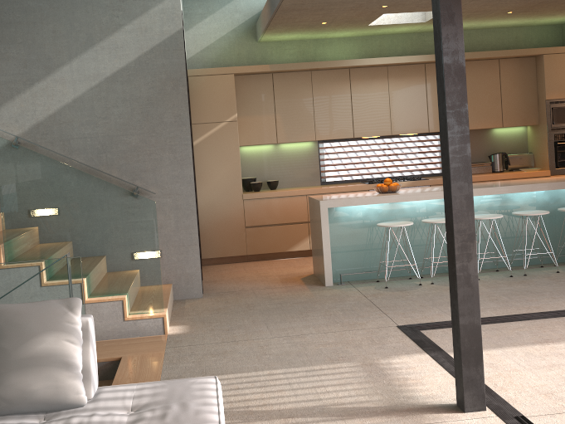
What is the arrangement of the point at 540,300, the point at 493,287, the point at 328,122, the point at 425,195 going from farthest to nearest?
the point at 328,122 > the point at 425,195 > the point at 493,287 > the point at 540,300

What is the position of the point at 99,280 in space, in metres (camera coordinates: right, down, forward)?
(-1.53, 0.57, 6.15)

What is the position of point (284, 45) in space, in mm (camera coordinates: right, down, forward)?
(35, -2323, 10111)

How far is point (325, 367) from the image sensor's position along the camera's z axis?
5.00m

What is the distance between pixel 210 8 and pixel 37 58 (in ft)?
11.0

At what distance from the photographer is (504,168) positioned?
10619mm

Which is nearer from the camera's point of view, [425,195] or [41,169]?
[41,169]

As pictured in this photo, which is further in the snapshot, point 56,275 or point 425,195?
point 425,195

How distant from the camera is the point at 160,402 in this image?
3.34 metres

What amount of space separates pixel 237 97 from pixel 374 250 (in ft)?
10.1

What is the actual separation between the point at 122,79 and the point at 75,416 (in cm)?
473

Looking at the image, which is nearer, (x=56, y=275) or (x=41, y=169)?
(x=56, y=275)

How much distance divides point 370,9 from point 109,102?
308 centimetres

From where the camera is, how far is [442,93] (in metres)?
3.92

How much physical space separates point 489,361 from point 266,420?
1.69 metres

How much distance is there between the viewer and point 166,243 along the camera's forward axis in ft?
24.6

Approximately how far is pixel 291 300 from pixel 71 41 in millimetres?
3383

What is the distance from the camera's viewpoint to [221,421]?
10.0 ft

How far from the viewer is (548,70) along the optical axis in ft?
32.6

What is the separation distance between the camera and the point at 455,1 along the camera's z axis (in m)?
3.85

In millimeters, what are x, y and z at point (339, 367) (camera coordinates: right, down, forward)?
(382, 1036, 4981)

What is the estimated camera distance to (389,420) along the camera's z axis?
4008 millimetres

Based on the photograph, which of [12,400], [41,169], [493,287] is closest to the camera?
[12,400]
